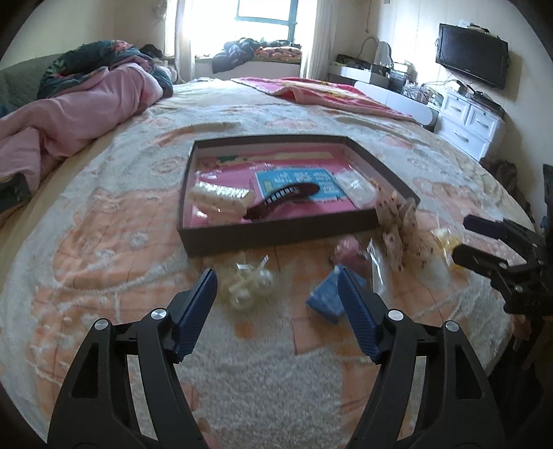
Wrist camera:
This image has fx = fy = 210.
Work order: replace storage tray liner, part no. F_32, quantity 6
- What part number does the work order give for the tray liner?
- F_32
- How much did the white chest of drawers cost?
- Can't tell from the photo.
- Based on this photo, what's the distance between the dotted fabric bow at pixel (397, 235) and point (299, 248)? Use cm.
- I'd say 10.3 centimeters.
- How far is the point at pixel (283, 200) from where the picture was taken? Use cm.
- Looks like 24.9 centimeters.
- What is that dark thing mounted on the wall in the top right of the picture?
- It is a flat-screen television.
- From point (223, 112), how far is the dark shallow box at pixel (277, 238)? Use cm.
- Looks like 55.1 centimeters.
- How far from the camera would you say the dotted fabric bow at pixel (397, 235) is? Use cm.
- 18.8 centimeters, roughly.
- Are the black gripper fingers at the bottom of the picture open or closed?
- They are open, with gaps between the fingers.
